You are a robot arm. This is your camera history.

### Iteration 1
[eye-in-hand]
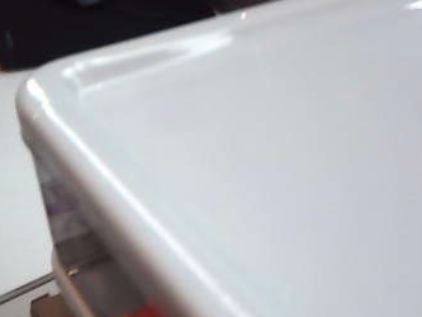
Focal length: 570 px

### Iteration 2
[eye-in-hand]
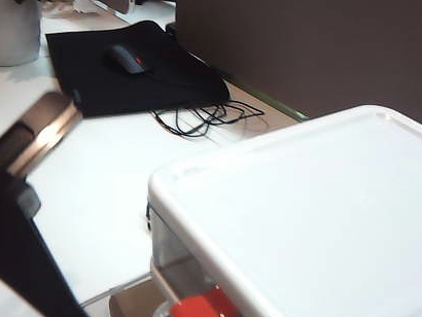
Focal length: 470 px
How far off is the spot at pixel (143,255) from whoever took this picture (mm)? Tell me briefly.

Looks like 514 mm.

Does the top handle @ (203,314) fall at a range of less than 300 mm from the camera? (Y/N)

Y.

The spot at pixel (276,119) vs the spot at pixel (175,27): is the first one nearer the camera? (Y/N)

Y.

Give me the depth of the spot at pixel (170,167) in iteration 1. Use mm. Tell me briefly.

108 mm.

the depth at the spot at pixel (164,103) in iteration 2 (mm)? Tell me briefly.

I'd estimate 806 mm.

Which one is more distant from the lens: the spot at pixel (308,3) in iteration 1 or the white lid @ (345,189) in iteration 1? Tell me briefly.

It's the spot at pixel (308,3) in iteration 1.

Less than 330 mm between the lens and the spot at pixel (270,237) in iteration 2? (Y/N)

Y.

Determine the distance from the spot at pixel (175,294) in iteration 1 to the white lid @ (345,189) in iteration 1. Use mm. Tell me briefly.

Close to 38 mm.

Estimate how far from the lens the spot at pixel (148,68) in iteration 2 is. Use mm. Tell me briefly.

Approximately 875 mm.

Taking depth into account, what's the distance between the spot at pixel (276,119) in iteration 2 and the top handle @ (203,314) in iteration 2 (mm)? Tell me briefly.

Around 655 mm, point to point.

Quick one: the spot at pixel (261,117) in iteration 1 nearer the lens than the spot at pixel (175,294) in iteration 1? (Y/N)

N.

